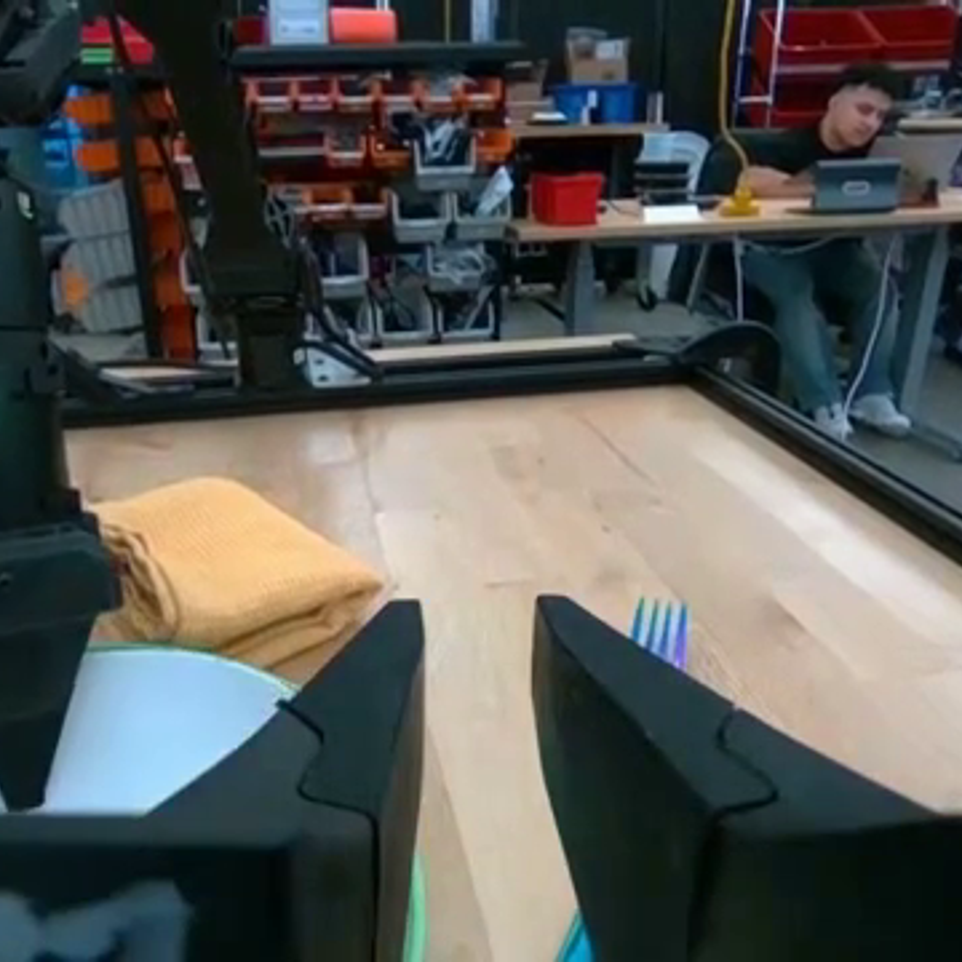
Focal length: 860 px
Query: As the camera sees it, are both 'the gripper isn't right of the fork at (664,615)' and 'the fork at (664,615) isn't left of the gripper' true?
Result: yes
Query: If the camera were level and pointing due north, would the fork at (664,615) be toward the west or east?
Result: east
